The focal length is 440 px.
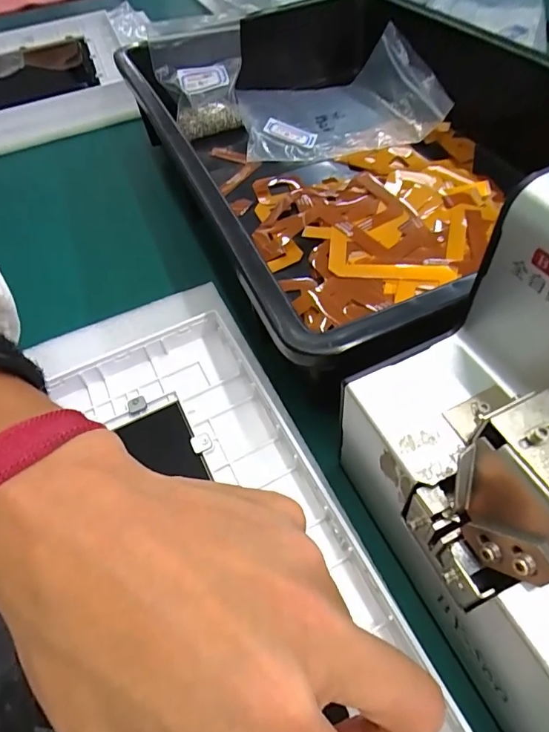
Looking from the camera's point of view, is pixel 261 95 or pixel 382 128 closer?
pixel 382 128

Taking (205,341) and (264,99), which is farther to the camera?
(264,99)

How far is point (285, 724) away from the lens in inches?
4.08

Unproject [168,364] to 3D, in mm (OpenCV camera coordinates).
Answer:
(-70, -1, 288)

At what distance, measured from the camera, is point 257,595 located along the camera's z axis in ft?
0.403

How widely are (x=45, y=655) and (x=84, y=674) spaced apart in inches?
0.49

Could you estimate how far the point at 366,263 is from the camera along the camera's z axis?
308 millimetres

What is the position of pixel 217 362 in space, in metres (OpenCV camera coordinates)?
(-0.039, -0.002, 0.304)

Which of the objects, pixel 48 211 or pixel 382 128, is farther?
pixel 48 211

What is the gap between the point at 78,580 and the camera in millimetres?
118

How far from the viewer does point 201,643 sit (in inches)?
4.37

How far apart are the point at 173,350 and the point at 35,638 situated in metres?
0.185

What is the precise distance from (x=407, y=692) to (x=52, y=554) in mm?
107

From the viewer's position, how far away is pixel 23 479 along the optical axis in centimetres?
13.1

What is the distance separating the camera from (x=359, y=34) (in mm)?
515

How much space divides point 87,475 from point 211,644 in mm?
62

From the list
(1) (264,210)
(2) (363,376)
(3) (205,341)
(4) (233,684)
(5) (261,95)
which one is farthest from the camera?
(5) (261,95)

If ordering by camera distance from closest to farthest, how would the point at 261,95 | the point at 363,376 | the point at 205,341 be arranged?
the point at 363,376 → the point at 205,341 → the point at 261,95

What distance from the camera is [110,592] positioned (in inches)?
4.60

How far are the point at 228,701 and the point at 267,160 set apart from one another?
0.404m

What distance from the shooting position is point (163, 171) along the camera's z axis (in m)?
0.462

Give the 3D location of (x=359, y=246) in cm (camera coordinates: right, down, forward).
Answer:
(6.2, -8.7, 31.9)

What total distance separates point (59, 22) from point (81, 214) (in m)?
0.324
